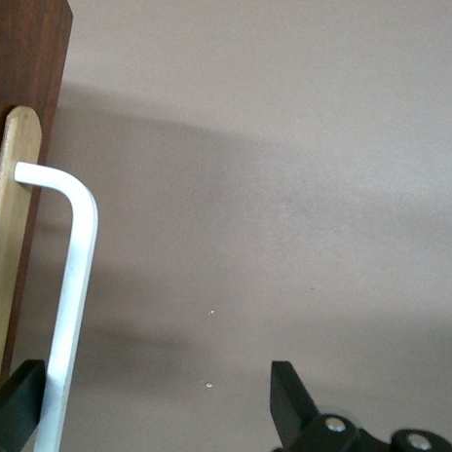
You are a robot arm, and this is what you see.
(1) Looking at this photo, what's the depth of the white handle at x=69, y=320? Answer in cm. Round it.
Solution: 14
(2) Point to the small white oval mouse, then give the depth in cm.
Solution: no small white oval mouse in view
